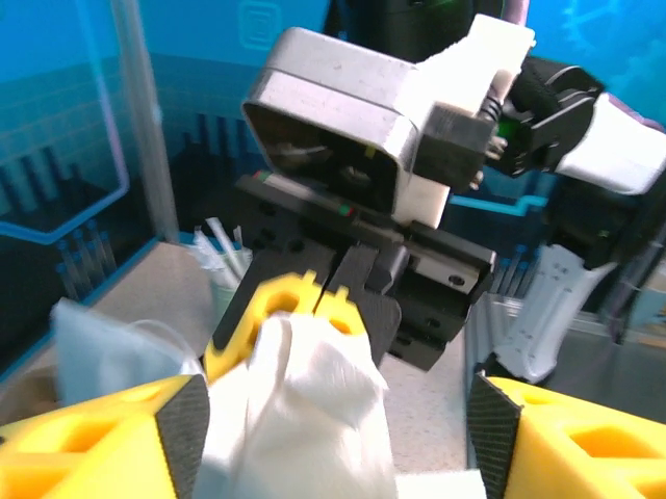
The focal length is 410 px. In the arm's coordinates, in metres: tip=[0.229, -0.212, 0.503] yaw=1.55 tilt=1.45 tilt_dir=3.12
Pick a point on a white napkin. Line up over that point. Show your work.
White napkin: pixel (299, 428)
Going straight down, the gripper lands at: (331, 457)
Gap right in the image: about -0.009 m
Gap up in the image: about 0.008 m
Image right, in the arm's axes = (cos(yaw), sin(yaw)) = (cos(1.55), sin(1.55)) = (0.021, 1.000)
Image up, in the arm's axes = (-sin(yaw), cos(yaw)) = (-1.000, 0.021)
Move = gap right * image right + gap up * image up = -0.009 * (0.021, 1.000) + 0.008 * (-1.000, 0.021) = (-0.008, -0.009) m
Target = tip + move = (0.229, -0.212) + (-0.008, -0.009) = (0.221, -0.221) m
Distance to move = sqrt((-0.008)^2 + (-0.009)^2) = 0.012 m
Lined up to begin with (within 0.02 m)? 0.012 < 0.02, so yes
